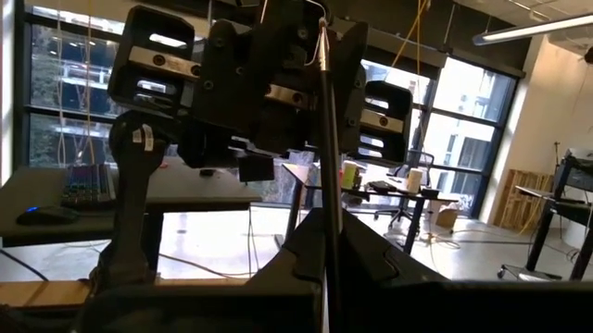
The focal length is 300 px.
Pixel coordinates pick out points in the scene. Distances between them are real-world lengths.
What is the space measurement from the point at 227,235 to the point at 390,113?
116.87 inches

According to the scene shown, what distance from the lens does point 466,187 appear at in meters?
5.01

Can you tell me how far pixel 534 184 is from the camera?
4971 mm

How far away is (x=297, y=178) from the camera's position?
2551 millimetres

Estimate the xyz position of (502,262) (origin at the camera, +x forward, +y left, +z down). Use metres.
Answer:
(3.540, -2.384, 1.148)

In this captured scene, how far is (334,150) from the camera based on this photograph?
103mm

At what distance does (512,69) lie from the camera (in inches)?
178.33

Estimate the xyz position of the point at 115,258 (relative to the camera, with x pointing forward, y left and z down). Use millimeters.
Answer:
(545, 343, 170)

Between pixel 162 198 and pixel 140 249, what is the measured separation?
1.371ft

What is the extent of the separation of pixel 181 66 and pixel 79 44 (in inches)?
147.97

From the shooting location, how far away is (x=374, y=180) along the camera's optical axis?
286.0cm

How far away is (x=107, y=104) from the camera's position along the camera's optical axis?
3.20 metres

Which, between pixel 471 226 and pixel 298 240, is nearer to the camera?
pixel 298 240

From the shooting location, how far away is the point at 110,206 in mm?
958

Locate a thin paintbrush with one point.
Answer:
(325, 158)

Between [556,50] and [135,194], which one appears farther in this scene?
[556,50]

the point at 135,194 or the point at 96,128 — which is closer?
the point at 135,194

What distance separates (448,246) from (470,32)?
9.691 feet
